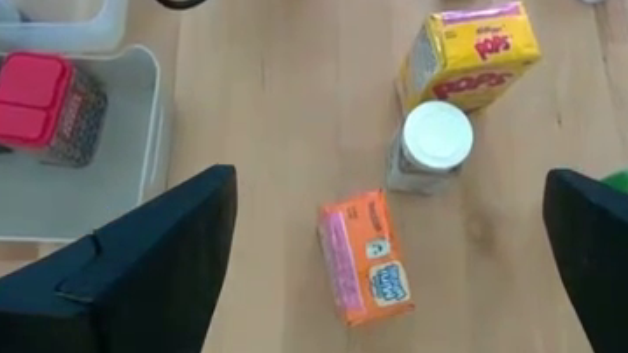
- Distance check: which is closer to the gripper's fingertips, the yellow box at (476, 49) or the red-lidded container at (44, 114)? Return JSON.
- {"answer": "yellow box"}
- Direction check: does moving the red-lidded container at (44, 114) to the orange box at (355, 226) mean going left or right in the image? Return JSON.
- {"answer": "right"}
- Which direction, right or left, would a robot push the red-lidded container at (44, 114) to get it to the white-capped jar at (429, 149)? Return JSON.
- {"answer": "right"}
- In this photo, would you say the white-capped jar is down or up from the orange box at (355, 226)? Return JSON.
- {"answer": "up"}
